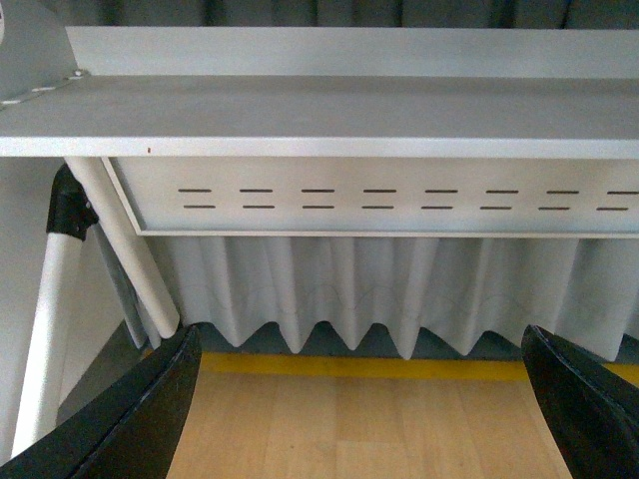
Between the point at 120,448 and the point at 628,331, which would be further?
the point at 628,331

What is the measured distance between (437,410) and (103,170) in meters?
0.677

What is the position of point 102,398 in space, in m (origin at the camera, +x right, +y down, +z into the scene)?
(-0.039, 0.028, 0.071)

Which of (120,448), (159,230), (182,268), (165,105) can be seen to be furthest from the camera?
(182,268)

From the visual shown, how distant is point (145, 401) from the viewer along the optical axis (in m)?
0.073

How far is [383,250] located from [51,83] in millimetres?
509

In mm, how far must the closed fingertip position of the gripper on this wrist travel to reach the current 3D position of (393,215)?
523

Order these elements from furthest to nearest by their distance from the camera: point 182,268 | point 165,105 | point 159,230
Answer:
point 182,268
point 159,230
point 165,105

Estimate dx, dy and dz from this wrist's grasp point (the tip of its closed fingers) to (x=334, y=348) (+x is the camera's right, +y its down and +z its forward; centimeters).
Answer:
(2.5, 20.0, 75.0)

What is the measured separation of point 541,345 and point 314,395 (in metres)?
0.717

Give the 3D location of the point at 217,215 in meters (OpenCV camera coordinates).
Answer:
(-0.155, -0.046, 0.606)

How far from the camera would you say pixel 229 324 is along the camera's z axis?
768 millimetres

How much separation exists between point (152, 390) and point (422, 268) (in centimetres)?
63.6

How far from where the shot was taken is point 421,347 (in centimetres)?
83.6

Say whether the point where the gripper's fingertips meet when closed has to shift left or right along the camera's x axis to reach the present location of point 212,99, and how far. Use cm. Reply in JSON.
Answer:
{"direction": "left", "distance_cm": 13.8}

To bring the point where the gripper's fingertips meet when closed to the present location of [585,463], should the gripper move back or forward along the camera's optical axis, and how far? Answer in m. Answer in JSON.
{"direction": "back", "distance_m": 0.024}

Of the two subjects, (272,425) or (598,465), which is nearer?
(598,465)

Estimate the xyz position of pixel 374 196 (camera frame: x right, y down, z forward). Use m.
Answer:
(0.082, -0.072, 0.586)

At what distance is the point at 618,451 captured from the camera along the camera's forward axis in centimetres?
7.0

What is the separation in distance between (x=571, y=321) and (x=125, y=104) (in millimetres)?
800

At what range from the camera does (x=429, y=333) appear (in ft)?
2.693

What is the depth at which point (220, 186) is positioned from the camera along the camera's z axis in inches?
22.34

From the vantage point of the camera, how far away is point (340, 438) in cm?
68.5

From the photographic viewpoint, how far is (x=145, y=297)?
24.75 inches

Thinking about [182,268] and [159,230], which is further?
[182,268]

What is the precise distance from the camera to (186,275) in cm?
73.6

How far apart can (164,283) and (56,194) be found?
25.4cm
